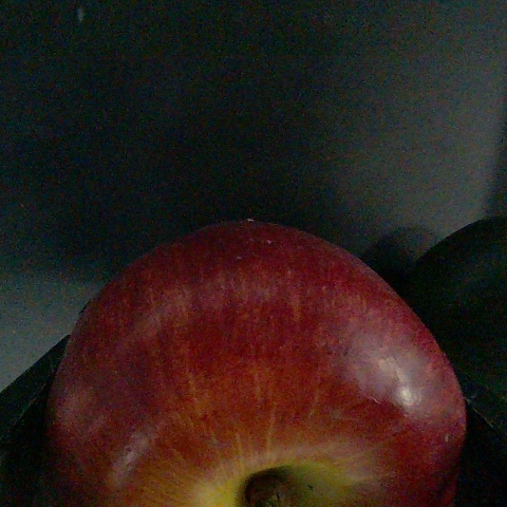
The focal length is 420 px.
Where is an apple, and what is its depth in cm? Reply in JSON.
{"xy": [246, 370], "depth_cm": 5.7}
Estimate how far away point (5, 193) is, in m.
0.131
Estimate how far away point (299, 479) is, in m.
0.065
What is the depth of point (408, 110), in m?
0.142
